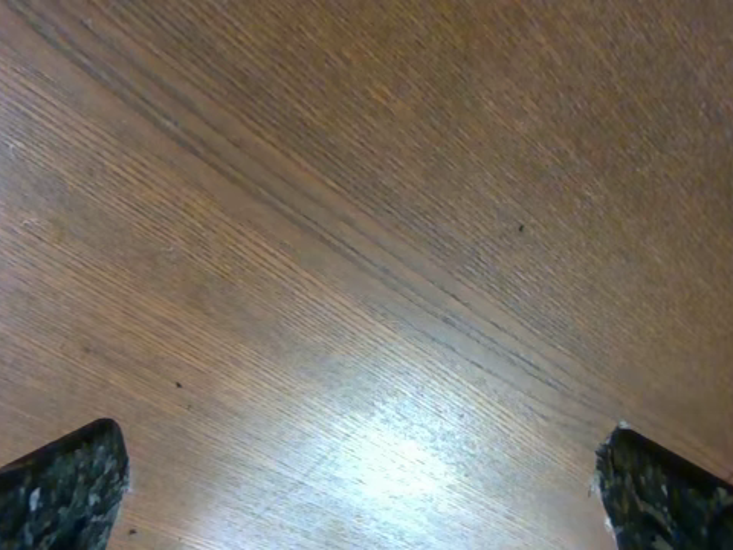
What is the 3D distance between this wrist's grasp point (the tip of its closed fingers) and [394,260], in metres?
0.12

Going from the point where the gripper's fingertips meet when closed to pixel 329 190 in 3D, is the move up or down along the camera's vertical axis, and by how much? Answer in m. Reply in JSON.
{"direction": "up", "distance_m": 0.066}

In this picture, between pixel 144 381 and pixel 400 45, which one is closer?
pixel 400 45

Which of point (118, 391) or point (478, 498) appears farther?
point (478, 498)

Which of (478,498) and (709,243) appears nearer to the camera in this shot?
(709,243)

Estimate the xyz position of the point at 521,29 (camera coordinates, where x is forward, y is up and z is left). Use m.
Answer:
(0.170, 0.085, -0.054)

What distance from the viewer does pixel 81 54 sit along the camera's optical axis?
161 mm

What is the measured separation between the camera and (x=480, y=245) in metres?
0.20

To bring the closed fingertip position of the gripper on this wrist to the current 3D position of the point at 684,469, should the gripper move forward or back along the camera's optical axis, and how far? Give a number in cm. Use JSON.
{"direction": "back", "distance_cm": 2.0}

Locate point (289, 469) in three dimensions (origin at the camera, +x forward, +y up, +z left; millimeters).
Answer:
(245, -96, 38)

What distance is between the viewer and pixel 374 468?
0.25 metres

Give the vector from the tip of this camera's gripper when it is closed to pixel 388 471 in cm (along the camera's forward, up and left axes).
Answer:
(15.7, -6.6, -1.0)

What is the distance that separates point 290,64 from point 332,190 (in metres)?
0.05

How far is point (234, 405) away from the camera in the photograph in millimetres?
226

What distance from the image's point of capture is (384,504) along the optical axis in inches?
10.33

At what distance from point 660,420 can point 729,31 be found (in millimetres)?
185

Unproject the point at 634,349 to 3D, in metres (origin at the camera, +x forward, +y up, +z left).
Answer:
(0.234, -0.036, -0.129)

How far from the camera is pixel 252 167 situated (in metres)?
0.18

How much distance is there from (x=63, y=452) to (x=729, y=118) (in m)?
0.24

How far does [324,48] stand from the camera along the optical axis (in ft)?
0.55

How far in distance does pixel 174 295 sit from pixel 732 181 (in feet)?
0.77

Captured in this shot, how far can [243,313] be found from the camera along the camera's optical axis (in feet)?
0.68

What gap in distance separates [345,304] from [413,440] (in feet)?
0.28

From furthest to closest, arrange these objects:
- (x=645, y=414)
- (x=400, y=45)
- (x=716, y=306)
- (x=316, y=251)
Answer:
(x=645, y=414), (x=716, y=306), (x=316, y=251), (x=400, y=45)

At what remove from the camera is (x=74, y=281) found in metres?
0.19

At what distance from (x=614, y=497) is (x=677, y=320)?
0.562ft

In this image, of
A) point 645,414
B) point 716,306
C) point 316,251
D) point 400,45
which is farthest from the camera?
point 645,414
